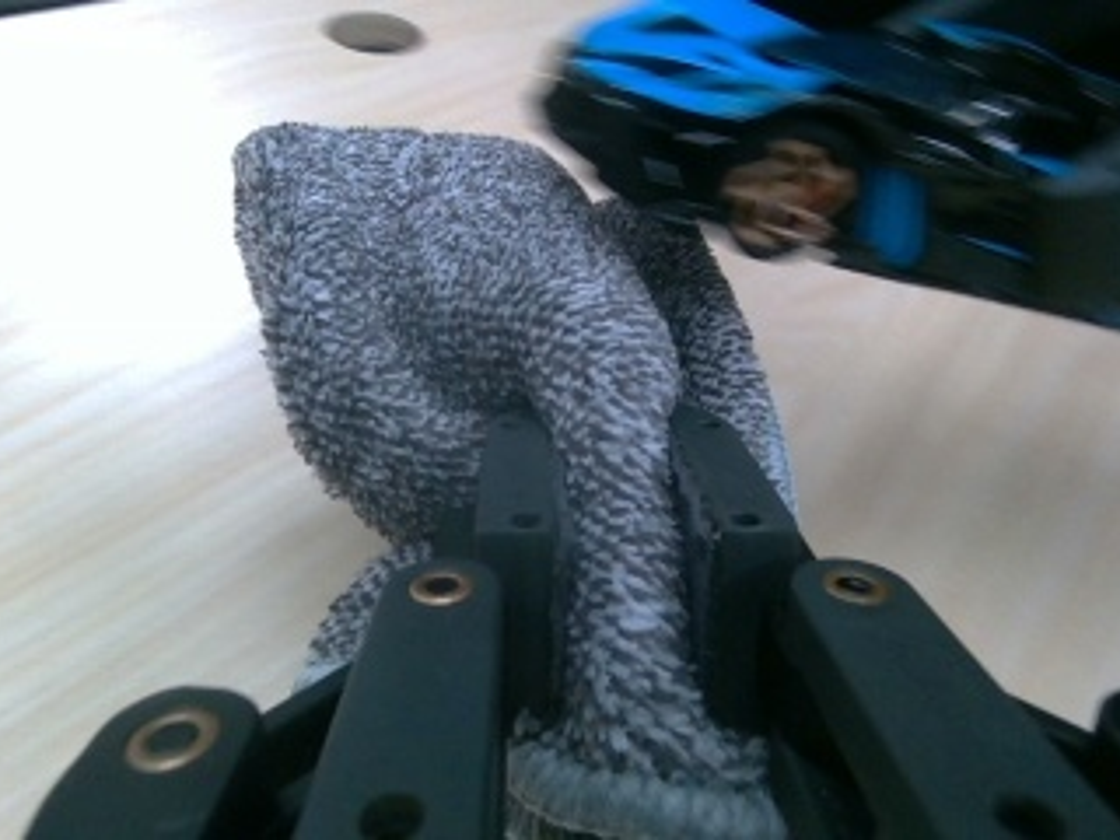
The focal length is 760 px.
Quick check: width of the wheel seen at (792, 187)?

0.8 inches

